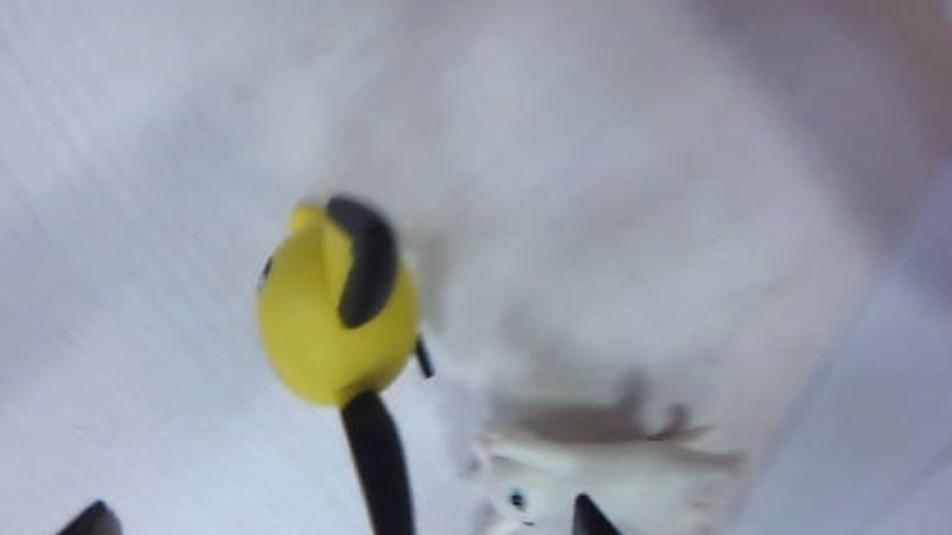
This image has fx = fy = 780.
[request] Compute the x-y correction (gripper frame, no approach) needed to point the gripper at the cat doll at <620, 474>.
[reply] right 54 mm, down 70 mm
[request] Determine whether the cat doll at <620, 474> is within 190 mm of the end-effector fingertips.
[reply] yes
